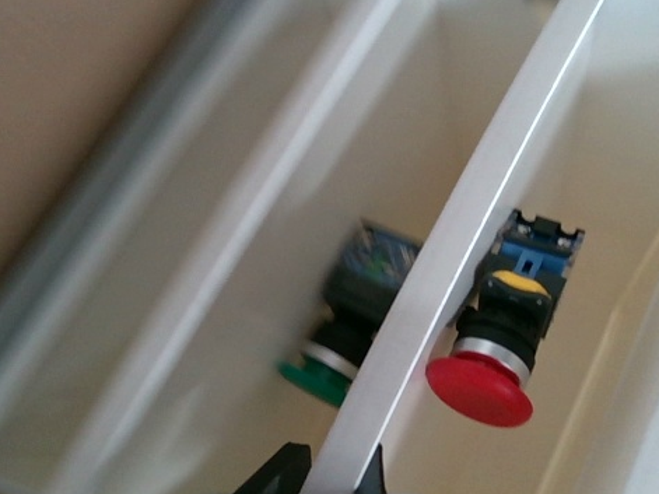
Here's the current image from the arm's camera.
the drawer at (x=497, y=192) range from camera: 6 in
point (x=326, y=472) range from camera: 5 in
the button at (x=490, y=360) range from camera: 7 in
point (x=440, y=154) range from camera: 11 in
